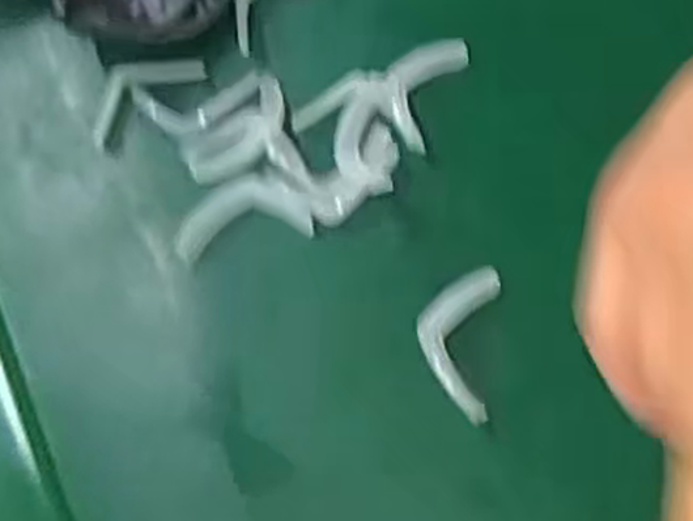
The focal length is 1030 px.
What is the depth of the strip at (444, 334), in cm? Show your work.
Opposite edges: (489, 266), (473, 426)
Real size ≈ 5.2 cm
Size in pixels = √((489 − 473)² + (426 − 266)²) = 161 px
Distance = focal length × real size / size in pixels = 1030 × 5.2 / 161 = 33.3 cm
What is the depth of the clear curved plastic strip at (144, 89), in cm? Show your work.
Opposite edges: (92, 142), (201, 62)
Real size ≈ 5.2 cm
Size in pixels = √((201 − 92)² + (142 − 62)²) = 135 px
Distance = focal length × real size / size in pixels = 1030 × 5.2 / 135 = 39.7 cm
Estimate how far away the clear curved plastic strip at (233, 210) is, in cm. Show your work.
Opposite edges: (174, 240), (313, 207)
Real size ≈ 5.0 cm
Size in pixels = √((313 − 174)² + (240 − 207)²) = 143 px
Distance = focal length × real size / size in pixels = 1030 × 5.0 / 143 = 36.0 cm
